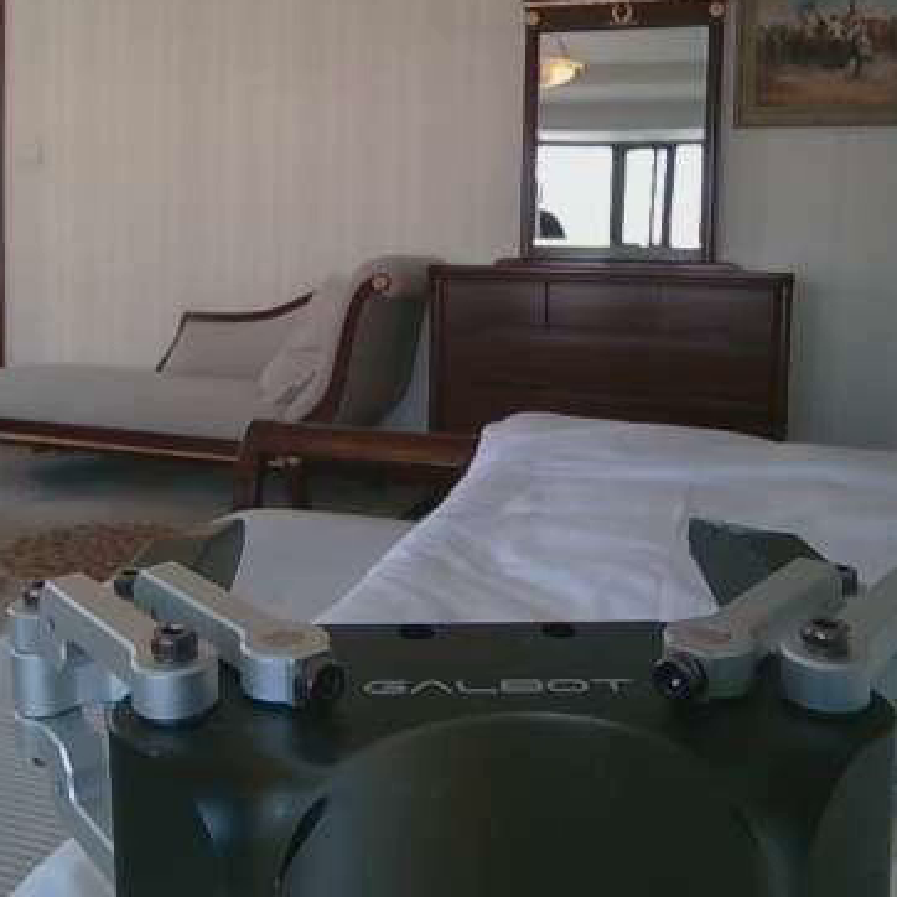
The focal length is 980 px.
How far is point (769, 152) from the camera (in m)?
3.431
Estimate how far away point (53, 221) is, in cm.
429.9
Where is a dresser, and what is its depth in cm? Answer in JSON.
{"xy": [685, 345], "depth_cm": 308.3}
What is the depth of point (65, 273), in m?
4.297
